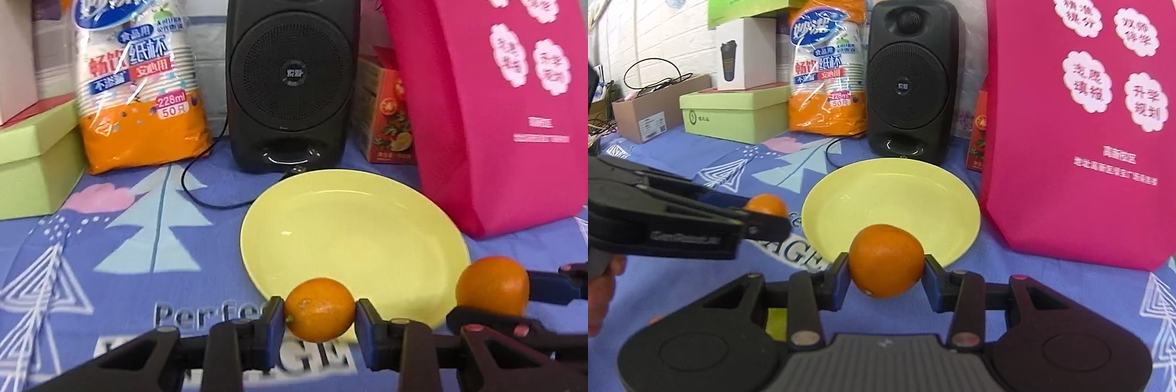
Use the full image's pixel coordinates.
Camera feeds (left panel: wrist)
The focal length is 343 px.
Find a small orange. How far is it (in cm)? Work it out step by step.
Position in the image: (320, 310)
Edge pixels: (312, 278), (328, 341)
Size in the image = √((328 - 312)² + (341 - 278)²) = 65 px
True size ≈ 2.8 cm
Distance = focal length × true size / size in the image = 343 × 2.8 / 65 = 14.8 cm
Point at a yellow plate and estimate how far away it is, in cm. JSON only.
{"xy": [352, 232], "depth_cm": 29.5}
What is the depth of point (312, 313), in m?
0.137
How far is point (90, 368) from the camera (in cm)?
6.2
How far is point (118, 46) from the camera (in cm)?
26.8
